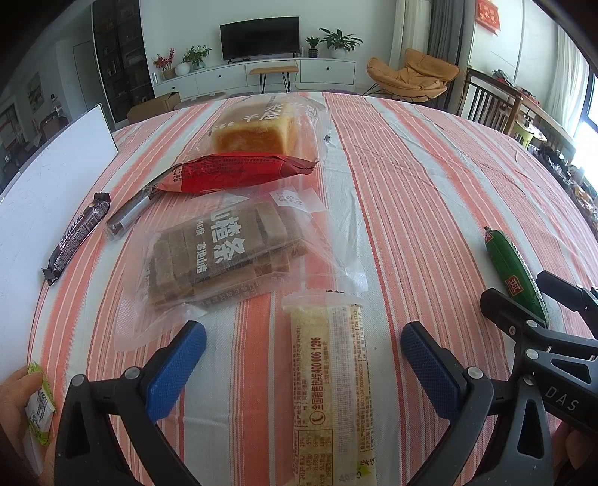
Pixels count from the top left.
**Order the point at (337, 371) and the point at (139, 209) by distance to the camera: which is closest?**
The point at (337, 371)

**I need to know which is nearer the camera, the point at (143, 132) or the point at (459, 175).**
The point at (459, 175)

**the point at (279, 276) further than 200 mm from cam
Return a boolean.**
False

